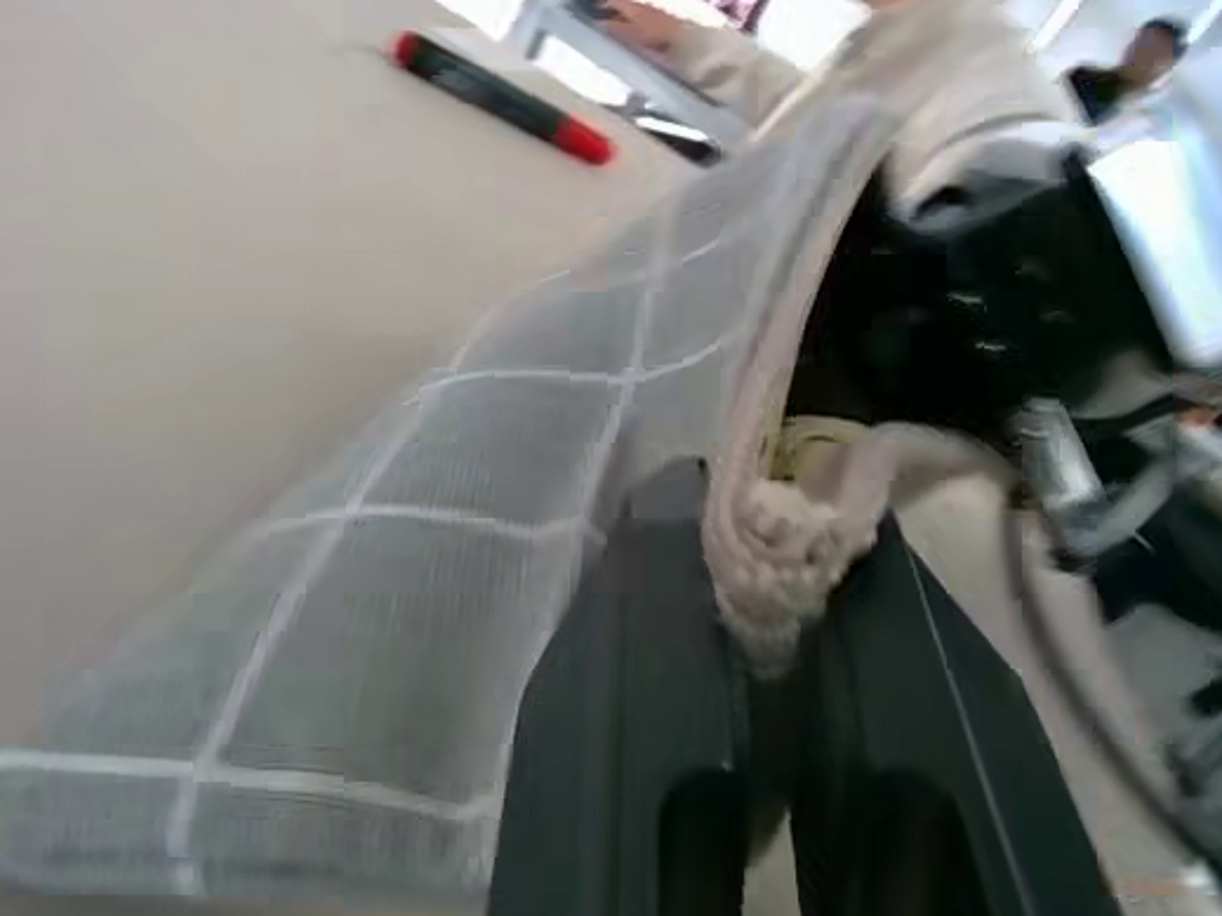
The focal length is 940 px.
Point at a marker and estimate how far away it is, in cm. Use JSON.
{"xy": [422, 57], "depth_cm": 49.8}
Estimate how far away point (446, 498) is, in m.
0.141
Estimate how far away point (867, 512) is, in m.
0.071
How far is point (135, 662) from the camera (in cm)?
12.0
